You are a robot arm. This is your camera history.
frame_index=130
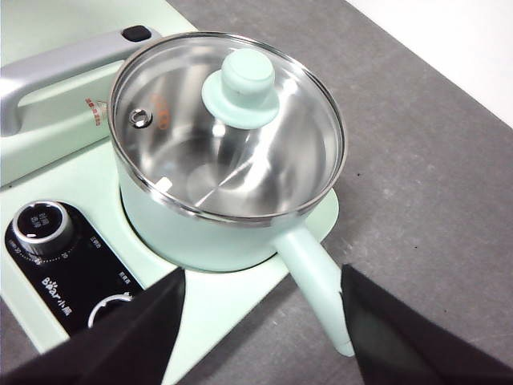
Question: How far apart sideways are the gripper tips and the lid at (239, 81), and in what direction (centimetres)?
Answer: left by 1.3 centimeters

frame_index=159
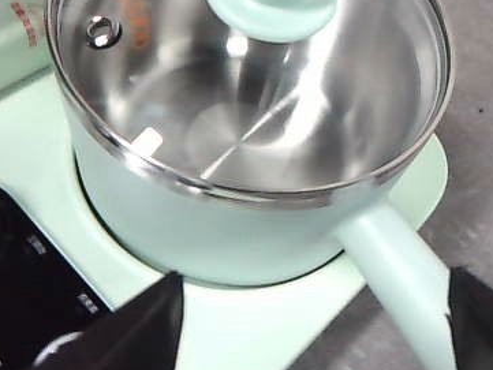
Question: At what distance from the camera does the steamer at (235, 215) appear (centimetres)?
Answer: 20.9 centimeters

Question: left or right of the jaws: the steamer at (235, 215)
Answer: left

